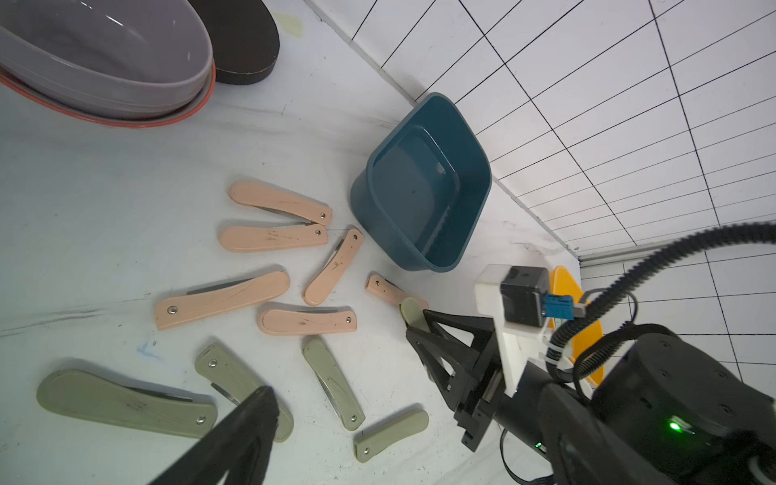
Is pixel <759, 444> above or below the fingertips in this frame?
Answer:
In the frame, pixel <759, 444> is below the fingertips.
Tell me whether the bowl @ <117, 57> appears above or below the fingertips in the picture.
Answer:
In the picture, the bowl @ <117, 57> is above the fingertips.
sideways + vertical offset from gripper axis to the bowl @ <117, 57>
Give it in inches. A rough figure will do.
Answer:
To line the gripper up with the bowl @ <117, 57> in its own frame, it should move 8 in to the left and 4 in up.
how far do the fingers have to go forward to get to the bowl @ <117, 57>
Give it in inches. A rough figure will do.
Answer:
In the gripper's forward direction, the gap from the tips to the bowl @ <117, 57> measures 7 in.
